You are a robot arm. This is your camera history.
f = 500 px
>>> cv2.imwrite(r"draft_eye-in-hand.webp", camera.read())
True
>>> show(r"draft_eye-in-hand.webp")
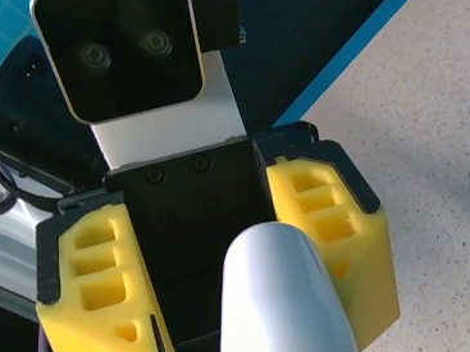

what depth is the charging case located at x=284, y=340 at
6.8 cm
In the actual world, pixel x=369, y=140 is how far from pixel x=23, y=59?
42.6 cm
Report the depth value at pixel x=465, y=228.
39.5 cm
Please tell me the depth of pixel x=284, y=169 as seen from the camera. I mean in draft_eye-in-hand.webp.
15.2 cm
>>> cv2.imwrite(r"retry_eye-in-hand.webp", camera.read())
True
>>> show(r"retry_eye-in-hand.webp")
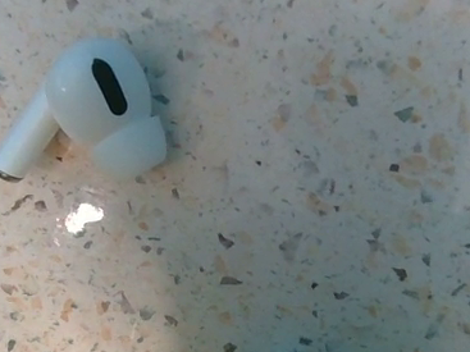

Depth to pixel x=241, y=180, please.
8.7 cm
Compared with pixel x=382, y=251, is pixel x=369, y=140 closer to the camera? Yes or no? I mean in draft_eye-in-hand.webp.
No
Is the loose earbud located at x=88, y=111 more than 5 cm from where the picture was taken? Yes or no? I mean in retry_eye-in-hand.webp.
Yes
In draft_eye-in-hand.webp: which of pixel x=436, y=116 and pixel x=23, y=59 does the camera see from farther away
Pixel x=436, y=116
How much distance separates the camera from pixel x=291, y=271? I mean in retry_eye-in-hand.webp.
8.7 cm
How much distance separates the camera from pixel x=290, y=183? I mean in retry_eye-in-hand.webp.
8.5 cm
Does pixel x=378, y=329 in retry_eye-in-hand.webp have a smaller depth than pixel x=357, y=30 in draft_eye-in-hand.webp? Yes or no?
Yes
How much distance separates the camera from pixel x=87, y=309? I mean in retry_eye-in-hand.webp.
9.9 cm
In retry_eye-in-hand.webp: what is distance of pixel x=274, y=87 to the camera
8.3 cm
